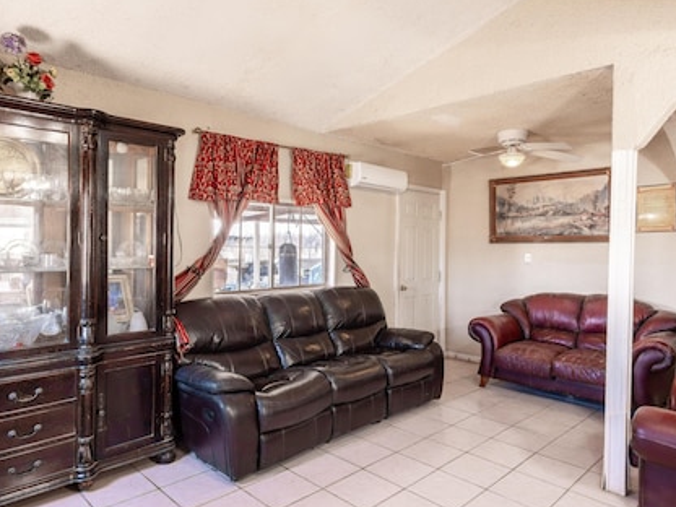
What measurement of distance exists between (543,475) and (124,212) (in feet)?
10.4

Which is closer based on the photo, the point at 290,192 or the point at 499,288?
the point at 290,192

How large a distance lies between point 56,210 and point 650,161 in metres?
5.13

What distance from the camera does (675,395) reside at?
9.54 ft

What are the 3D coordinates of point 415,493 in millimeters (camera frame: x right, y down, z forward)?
(453, 1400, 2783)

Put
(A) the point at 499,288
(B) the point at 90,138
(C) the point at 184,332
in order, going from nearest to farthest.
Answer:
(B) the point at 90,138, (C) the point at 184,332, (A) the point at 499,288

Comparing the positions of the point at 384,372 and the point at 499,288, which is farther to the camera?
the point at 499,288

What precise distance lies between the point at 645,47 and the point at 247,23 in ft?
7.90

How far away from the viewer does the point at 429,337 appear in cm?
433

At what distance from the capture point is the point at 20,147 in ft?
8.90

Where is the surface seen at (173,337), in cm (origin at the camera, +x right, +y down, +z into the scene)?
(-111, 57, 325)

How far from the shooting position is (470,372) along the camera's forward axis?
539 cm

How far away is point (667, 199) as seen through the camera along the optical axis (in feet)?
15.0

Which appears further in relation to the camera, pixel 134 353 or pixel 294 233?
pixel 294 233

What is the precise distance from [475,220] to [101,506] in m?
4.78

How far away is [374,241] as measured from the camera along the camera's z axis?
5306mm

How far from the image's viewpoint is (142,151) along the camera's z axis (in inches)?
124

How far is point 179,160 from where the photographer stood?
3.69 meters

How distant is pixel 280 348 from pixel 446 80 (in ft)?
8.22

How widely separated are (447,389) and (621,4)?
11.6ft

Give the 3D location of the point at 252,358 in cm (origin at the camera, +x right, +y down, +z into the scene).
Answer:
(-65, 81, 369)

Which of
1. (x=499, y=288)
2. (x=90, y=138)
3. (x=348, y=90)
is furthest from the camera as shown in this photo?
(x=499, y=288)

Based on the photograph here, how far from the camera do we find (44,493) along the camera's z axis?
2.77 metres
